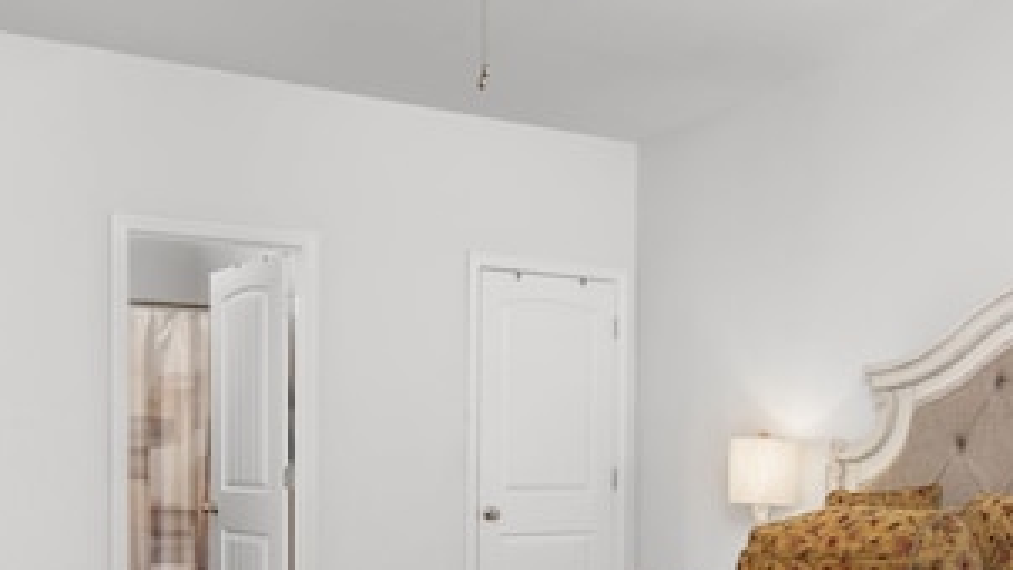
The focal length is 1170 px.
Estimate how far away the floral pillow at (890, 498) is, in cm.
363.7
